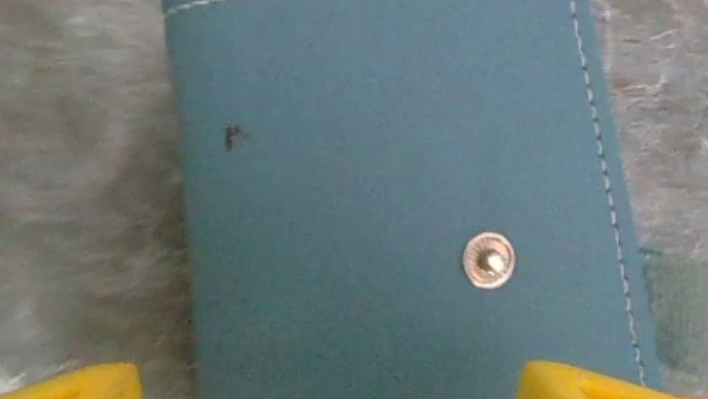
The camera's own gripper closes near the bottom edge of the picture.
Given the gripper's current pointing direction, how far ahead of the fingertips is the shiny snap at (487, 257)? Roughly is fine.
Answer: 20 mm
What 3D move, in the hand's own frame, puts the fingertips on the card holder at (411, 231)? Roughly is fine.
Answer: Right: 13 mm; up: 14 mm; forward: 20 mm
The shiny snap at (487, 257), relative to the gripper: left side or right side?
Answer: Right
